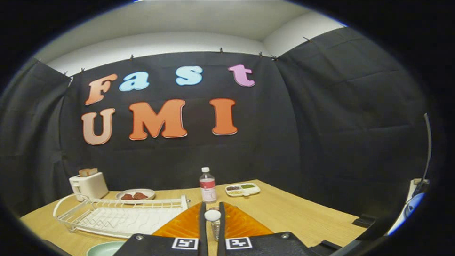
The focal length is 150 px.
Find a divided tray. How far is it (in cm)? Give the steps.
Pixel: (242, 189)
Opposite edges: (225, 190), (260, 188)
Span in the image = √((260 − 225)² + (190 − 188)²) = 35 px
True span ≈ 16.3 cm
Depth = focal length × true span / span in the image = 150 × 16.3 / 35 = 69.9 cm
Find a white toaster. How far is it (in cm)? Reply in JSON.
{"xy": [88, 184], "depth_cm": 56.4}
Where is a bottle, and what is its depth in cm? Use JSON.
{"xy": [207, 185], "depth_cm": 59.3}
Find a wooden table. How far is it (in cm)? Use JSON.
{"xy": [302, 211], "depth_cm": 40.0}
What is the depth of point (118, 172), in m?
0.794
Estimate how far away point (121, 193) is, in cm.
70.4
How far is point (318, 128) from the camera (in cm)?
74.4
